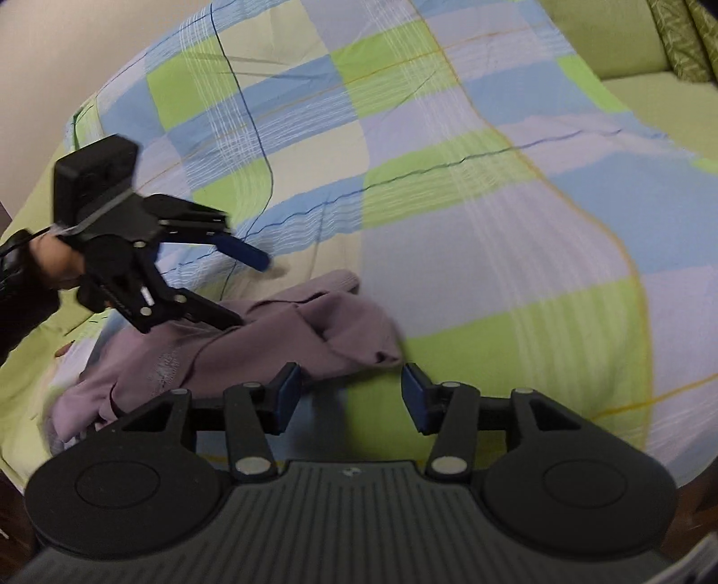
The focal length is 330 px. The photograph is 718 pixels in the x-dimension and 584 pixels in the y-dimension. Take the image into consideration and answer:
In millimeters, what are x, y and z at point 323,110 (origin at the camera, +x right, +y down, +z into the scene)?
(-53, -297, 487)

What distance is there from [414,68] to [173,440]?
1.783ft

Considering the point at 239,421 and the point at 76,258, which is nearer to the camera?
the point at 239,421

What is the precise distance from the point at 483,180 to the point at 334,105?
0.329 metres

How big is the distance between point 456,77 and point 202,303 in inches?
17.94

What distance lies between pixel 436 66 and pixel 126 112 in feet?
2.018

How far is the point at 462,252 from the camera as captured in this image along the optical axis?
0.214 m

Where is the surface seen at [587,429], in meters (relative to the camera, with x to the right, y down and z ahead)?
(0.053, 0.030, 0.060)

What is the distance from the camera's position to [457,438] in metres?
0.068

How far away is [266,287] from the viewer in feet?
0.972

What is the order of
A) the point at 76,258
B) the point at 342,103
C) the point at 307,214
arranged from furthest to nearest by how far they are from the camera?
1. the point at 342,103
2. the point at 307,214
3. the point at 76,258

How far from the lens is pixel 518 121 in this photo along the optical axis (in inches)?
12.72

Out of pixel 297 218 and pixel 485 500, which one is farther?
pixel 297 218

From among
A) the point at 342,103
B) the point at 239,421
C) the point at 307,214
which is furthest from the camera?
the point at 342,103

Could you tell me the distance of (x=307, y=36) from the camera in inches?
17.62

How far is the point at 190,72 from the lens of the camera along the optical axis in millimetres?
476

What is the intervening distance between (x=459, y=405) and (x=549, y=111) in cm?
39.3

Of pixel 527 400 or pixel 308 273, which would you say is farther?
pixel 308 273

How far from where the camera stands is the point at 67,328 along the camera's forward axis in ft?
2.927

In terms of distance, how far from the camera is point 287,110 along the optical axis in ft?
1.638

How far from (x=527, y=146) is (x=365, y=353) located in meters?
0.266

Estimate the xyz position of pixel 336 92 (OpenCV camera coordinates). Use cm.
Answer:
(-3.2, -32.7, 47.6)

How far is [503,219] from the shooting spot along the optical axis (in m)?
0.217
